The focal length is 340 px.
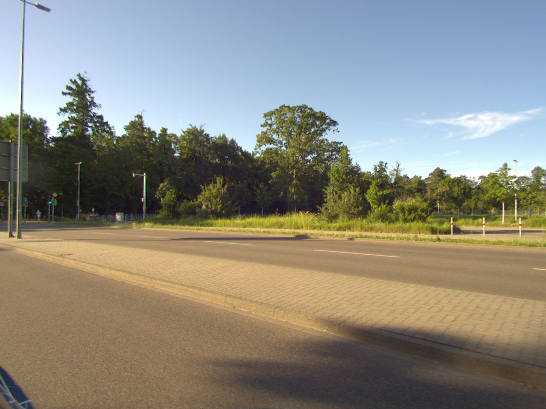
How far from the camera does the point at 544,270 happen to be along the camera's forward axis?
7697 millimetres

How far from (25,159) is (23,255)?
9455mm

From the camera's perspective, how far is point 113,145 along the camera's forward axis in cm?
6941

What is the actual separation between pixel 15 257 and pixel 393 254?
524 inches

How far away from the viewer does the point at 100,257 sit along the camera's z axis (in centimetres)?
1058

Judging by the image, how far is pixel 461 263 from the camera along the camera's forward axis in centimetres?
883

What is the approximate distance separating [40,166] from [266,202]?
132ft

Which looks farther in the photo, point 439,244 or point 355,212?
point 355,212

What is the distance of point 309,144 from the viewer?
245 ft

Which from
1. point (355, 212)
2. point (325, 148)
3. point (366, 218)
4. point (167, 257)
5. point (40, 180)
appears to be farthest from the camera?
point (325, 148)

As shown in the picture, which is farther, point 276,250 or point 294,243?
point 294,243

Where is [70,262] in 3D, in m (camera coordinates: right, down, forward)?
(-5.79, 1.61, 9.67)

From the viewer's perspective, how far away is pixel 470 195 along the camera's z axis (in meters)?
52.4

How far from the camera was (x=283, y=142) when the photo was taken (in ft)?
241

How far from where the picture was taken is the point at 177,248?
1391cm

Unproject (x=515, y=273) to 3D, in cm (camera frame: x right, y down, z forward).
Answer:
(526, 146, 749)

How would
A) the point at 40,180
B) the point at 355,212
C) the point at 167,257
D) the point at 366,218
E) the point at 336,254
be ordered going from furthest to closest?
the point at 40,180 > the point at 366,218 > the point at 355,212 > the point at 336,254 > the point at 167,257

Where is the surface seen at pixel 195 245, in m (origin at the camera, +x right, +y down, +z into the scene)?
(-3.49, 1.80, 15.25)

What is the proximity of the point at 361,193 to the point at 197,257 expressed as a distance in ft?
50.4

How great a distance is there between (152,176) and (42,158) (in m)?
18.5

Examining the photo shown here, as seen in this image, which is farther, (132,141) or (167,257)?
(132,141)

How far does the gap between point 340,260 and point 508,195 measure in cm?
3455

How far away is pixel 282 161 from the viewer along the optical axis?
7916 centimetres
